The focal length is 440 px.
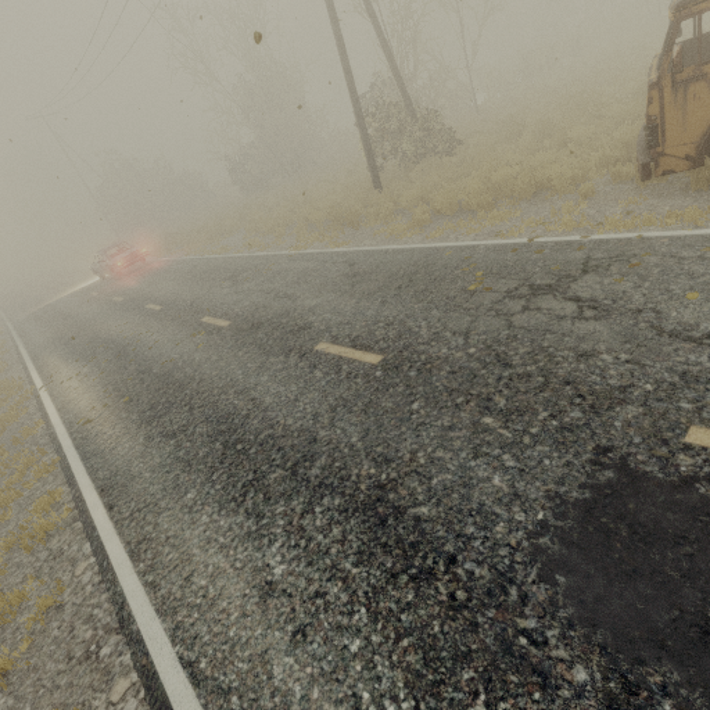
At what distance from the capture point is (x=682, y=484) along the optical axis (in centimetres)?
285

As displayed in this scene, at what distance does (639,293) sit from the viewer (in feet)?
15.7

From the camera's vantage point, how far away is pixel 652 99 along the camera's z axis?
6.35 metres

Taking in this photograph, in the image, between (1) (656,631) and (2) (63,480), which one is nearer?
(1) (656,631)

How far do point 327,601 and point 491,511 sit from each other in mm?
1420

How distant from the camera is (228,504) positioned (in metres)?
4.81

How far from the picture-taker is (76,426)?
868cm

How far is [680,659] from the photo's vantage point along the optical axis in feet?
7.08

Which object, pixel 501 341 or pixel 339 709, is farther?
pixel 501 341

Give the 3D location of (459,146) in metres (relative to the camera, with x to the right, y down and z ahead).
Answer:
(3.76, -7.40, 15.69)

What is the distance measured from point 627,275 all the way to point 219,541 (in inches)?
215

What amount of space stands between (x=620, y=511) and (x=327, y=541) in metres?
2.29

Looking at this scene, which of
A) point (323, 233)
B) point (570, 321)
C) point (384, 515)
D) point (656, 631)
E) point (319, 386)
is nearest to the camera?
point (656, 631)

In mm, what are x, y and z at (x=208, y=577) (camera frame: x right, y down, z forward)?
(-1320, 2033, 4099)

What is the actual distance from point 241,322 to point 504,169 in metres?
6.70

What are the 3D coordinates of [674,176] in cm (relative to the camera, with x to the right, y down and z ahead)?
(561, -312, 750)

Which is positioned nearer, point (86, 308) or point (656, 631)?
point (656, 631)

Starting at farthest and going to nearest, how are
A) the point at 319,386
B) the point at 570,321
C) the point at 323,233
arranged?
1. the point at 323,233
2. the point at 319,386
3. the point at 570,321

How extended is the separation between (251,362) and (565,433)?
5272mm

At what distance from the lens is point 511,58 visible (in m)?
33.9

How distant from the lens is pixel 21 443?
949cm
